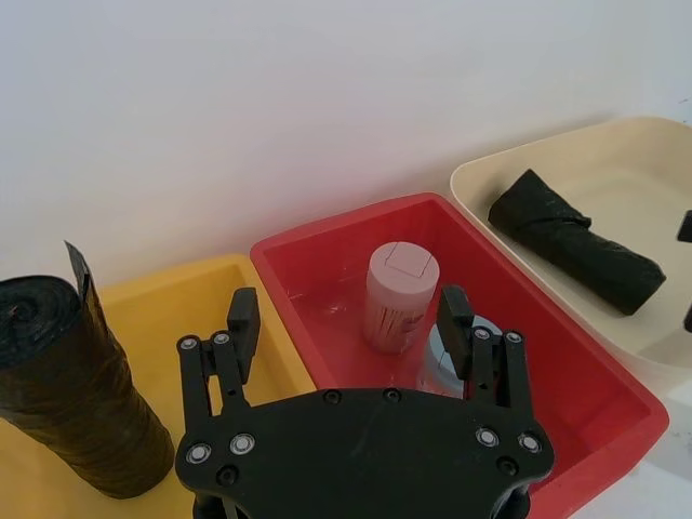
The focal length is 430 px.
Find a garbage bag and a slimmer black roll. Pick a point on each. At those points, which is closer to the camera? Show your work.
Garbage bag: at (573, 241), depth ≈ 43.3 cm
Slimmer black roll: at (76, 390), depth ≈ 17.0 cm
Comparison: 17.0 < 43.3
Answer: slimmer black roll
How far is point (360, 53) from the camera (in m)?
0.31
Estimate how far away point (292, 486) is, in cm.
9.4
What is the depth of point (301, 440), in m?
0.10
